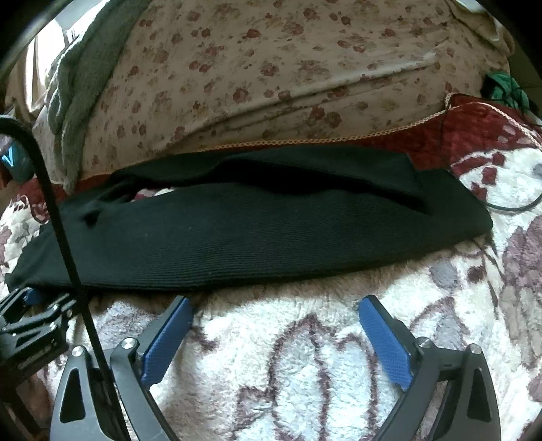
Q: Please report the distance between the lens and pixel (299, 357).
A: Approximately 91 millimetres.
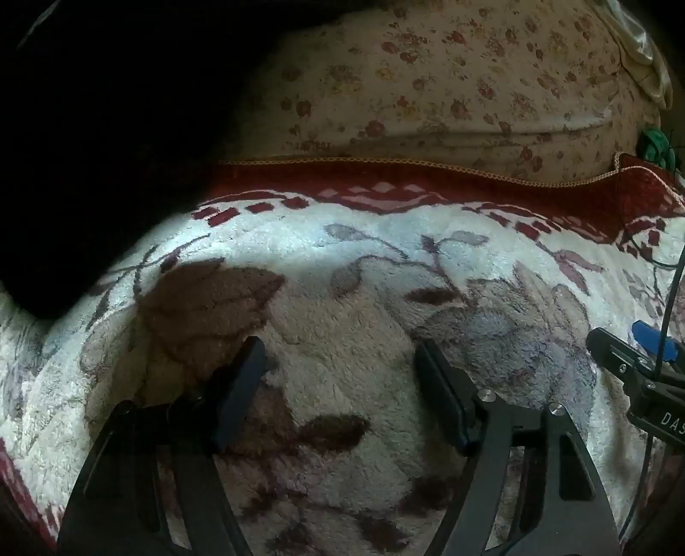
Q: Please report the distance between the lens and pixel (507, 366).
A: Approximately 101 millimetres.
